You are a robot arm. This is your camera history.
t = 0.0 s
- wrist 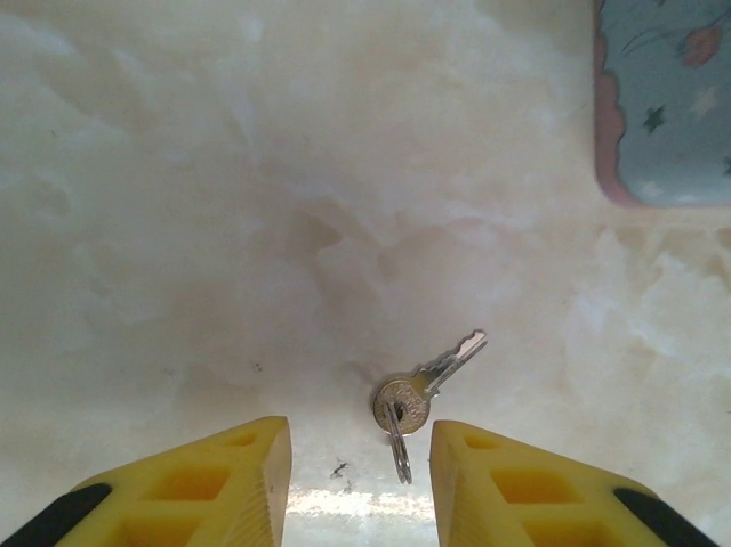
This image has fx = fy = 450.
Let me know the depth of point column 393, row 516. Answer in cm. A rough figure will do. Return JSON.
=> {"answer_cm": 13}
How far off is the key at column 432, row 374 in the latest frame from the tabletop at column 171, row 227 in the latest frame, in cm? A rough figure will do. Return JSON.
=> {"answer_cm": 8}
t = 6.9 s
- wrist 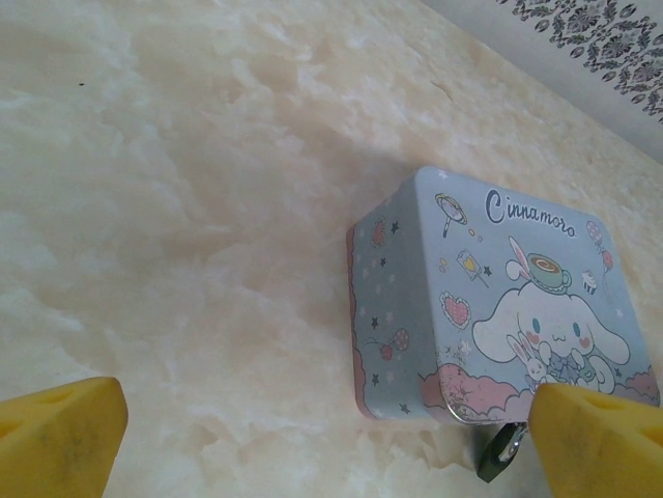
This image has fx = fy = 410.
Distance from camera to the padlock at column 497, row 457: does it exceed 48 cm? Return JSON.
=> {"answer": false}
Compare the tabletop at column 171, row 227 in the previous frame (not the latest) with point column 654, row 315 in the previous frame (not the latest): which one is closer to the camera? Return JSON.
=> {"answer": "tabletop at column 171, row 227 in the previous frame (not the latest)"}
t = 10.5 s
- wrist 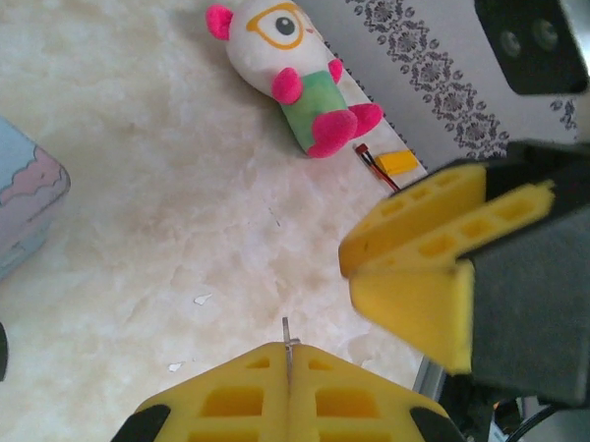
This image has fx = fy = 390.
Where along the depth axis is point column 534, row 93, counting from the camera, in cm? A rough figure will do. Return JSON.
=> {"answer_cm": 13}
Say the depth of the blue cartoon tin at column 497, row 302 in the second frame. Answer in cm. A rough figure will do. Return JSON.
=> {"answer_cm": 21}
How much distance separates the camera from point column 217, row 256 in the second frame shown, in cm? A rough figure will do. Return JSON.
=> {"answer_cm": 23}
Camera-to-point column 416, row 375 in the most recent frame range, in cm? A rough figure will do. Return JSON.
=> {"answer_cm": 40}
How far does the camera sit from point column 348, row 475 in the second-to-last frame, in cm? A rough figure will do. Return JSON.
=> {"answer_cm": 22}
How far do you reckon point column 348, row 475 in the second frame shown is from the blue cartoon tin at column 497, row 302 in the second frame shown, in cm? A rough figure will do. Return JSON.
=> {"answer_cm": 12}
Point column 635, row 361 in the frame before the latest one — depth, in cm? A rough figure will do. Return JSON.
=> {"answer_cm": 24}
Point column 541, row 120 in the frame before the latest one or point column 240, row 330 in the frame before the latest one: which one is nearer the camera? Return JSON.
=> {"answer": "point column 240, row 330 in the frame before the latest one"}
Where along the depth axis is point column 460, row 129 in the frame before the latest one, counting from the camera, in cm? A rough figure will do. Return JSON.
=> {"answer_cm": 38}
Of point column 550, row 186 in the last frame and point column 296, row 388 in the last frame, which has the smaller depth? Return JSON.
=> {"answer": "point column 296, row 388 in the last frame"}
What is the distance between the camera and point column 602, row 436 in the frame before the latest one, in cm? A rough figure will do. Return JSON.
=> {"answer_cm": 7}
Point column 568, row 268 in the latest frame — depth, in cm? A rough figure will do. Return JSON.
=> {"answer_cm": 10}
